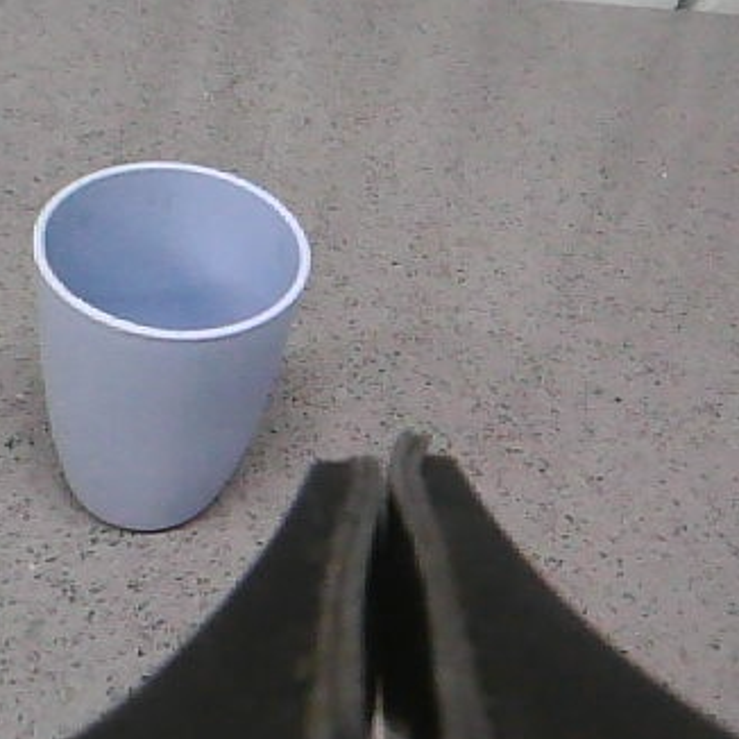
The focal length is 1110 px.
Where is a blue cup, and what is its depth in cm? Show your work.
Location: (168, 261)
Opposite edges: (172, 164), (172, 524)
Size in the image = 524 - 164 = 360 px
Actual size ≈ 11.6 cm
Distance from the camera = focal length · actual size / size in the image = 1110 · 11.6 / 360 = 35.8 cm
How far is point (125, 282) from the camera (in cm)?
36.4
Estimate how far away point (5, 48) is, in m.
0.564
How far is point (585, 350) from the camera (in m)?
0.484
